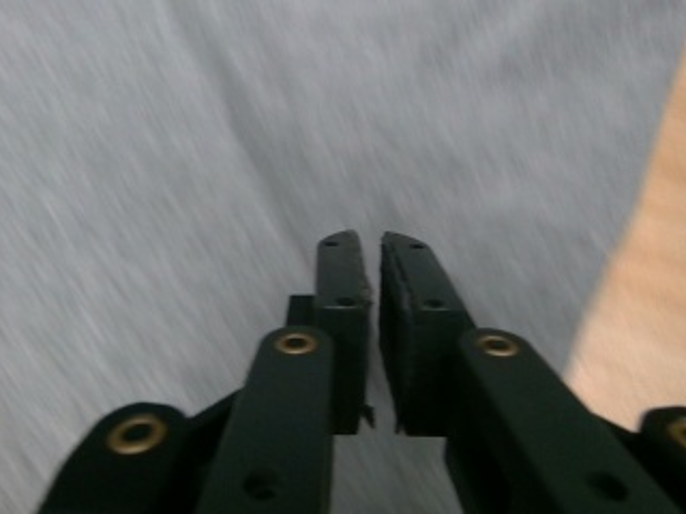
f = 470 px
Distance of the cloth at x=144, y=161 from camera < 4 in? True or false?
false

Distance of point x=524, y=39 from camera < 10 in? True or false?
true

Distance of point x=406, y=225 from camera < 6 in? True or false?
true

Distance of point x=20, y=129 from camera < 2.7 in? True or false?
false

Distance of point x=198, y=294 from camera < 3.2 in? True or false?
false

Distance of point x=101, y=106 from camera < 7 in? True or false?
true

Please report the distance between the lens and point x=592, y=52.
6.5 in

